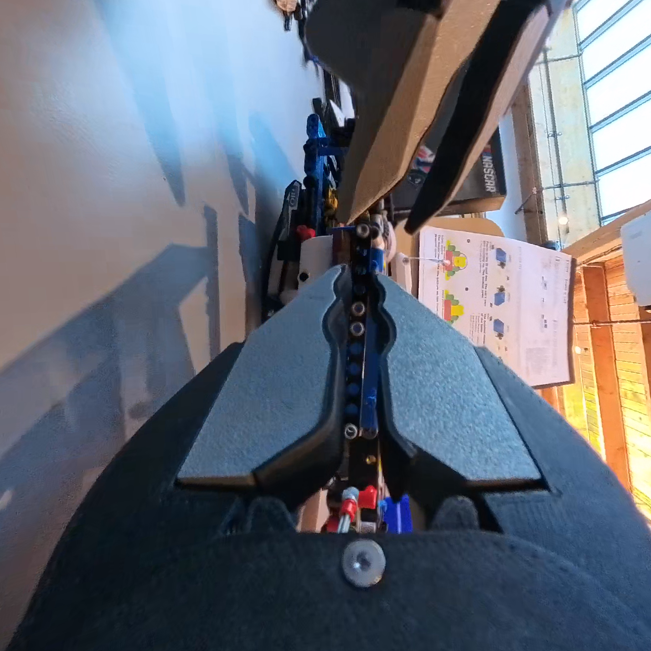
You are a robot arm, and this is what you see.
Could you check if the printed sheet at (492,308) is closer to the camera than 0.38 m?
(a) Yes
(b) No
(b) No
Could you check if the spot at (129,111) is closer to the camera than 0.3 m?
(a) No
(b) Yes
(b) Yes
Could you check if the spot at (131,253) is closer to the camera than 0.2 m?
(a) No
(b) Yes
(b) Yes
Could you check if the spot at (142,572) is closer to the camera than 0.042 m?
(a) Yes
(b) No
(b) No
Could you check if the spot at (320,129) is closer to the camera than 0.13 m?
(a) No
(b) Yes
(a) No
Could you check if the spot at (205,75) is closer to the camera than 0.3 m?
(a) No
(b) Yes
(b) Yes
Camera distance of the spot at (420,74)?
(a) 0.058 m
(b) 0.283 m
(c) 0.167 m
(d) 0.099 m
(d) 0.099 m
